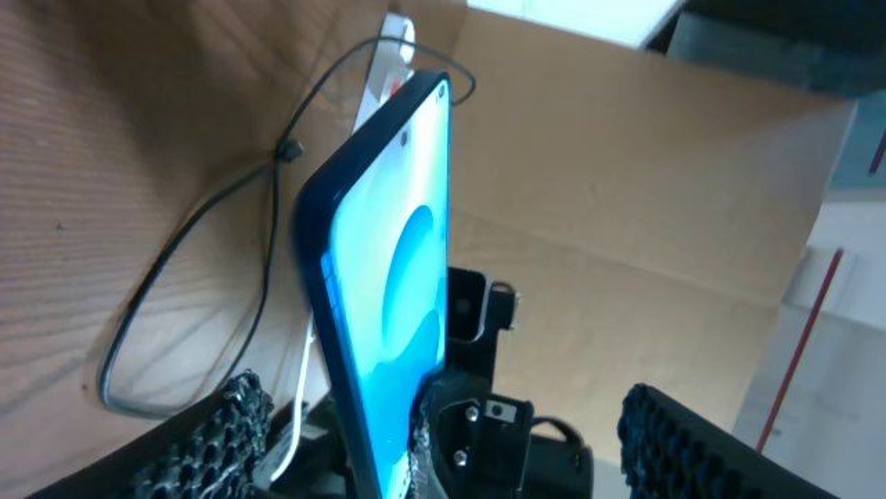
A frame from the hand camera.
What's the lateral misalignment of the phone relative to the jaws? Tell me briefly.
1.4 centimetres left or so.
Estimate how much forward motion is left before the fingertips come level with the phone. Tell me briefly.
1.3 centimetres or so.
As viewed from the wrist camera, by how much is the phone above or below the gripper's line? Tell me briefly.
Target offset 3.8 centimetres up.
